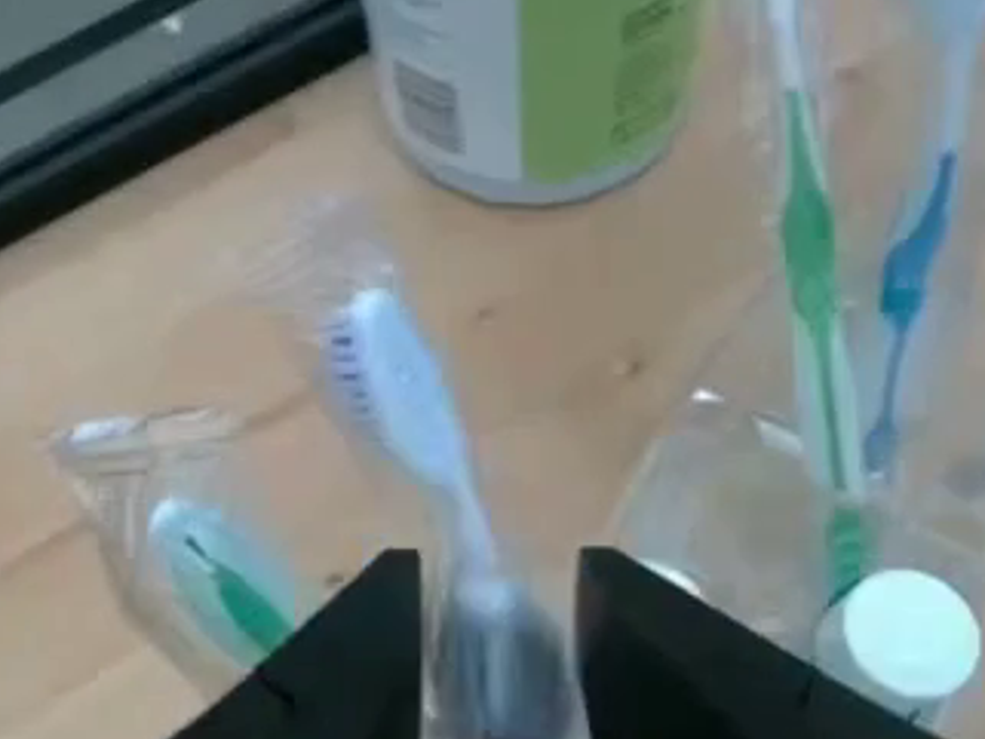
Prompt: How wide should I open the fingers to get around the white lid at 906,614?
Response: 2 cm

